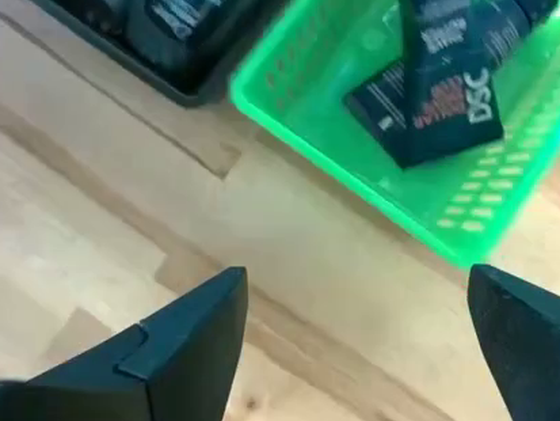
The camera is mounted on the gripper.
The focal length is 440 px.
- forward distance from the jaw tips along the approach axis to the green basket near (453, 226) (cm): 8.3
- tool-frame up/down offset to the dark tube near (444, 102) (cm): up: 3.4
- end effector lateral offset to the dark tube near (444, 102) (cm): right: 4.1
